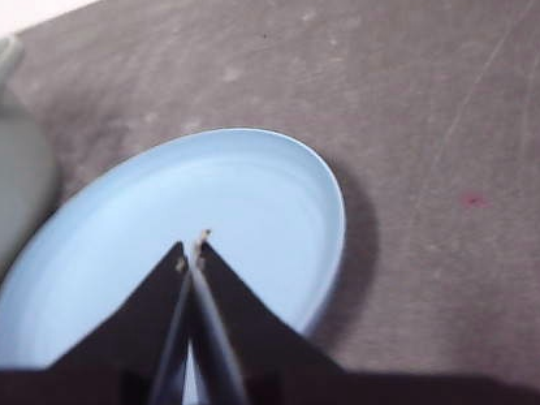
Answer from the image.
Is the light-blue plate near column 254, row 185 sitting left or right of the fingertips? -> right
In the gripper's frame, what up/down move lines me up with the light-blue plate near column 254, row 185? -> down: 7.4 cm
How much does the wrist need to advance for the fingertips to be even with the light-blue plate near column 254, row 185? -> 19.5 cm
